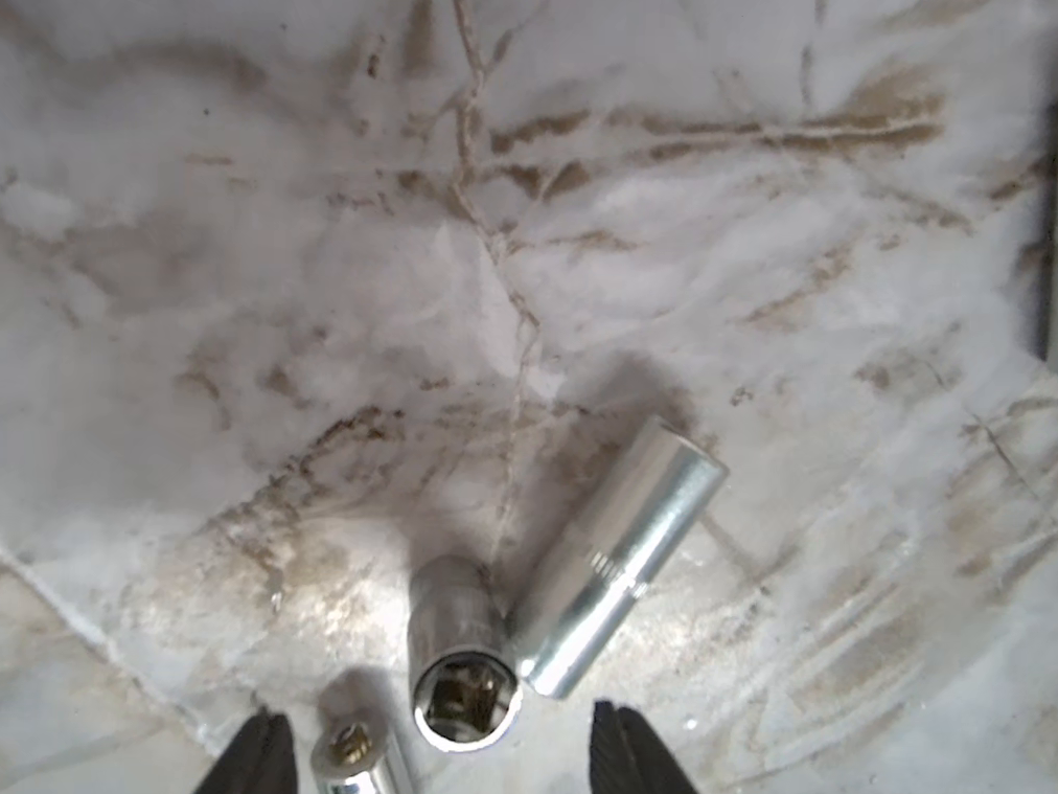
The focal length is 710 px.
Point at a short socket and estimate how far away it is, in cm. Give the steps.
Position in the image: (462, 673)
Endpoints: (455, 556), (471, 751)
Size in pixels = sqrt((471 - 455)**2 + (751 - 556)**2) = 196 px
True size ~ 3.1 cm
Distance from the camera = focal length * true size / size in pixels = 710 * 3.1 / 196 = 11.2 cm
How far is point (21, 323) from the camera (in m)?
0.116
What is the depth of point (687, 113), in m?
0.119
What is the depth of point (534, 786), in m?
0.142
